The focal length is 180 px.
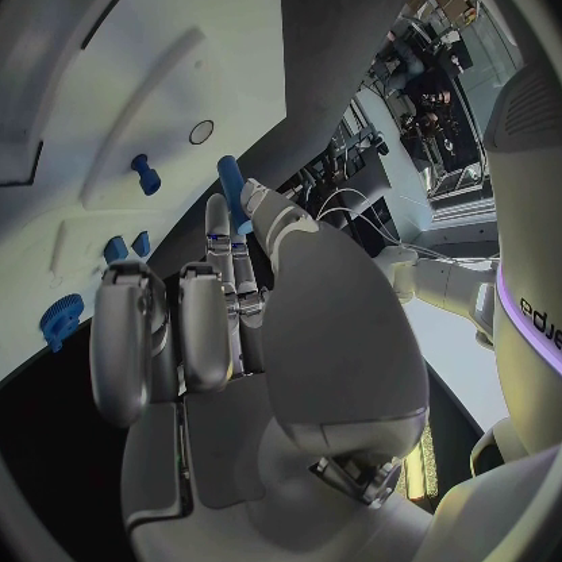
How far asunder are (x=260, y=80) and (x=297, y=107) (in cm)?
10.9

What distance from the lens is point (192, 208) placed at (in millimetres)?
237

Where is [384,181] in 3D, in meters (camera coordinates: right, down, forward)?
(0.862, -0.645, 1.280)

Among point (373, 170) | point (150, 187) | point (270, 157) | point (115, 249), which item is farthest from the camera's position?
point (373, 170)

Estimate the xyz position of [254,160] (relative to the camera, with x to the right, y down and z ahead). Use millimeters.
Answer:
(-41, -152, 259)

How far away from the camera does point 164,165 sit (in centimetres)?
11.0

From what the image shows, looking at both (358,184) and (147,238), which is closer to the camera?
(147,238)

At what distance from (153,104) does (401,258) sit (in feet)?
1.646

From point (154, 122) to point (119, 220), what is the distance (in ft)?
0.279

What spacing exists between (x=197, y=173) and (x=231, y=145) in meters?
0.043

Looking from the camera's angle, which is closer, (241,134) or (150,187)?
(150,187)

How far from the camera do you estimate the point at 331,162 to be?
2.160 feet

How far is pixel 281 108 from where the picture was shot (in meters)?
0.174

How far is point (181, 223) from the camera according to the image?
247 millimetres

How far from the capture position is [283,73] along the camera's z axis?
11.9cm

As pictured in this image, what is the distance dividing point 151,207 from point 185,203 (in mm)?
63

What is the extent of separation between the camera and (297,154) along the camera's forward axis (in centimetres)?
40.7

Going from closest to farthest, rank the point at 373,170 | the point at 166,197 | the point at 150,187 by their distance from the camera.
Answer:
1. the point at 150,187
2. the point at 166,197
3. the point at 373,170

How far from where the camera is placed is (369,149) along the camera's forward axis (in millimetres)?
1250

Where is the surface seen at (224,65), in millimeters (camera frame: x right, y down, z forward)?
(-34, -106, 77)

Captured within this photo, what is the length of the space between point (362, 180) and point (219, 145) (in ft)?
4.861

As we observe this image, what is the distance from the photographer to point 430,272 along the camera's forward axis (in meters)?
0.350

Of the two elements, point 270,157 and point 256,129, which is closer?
point 256,129
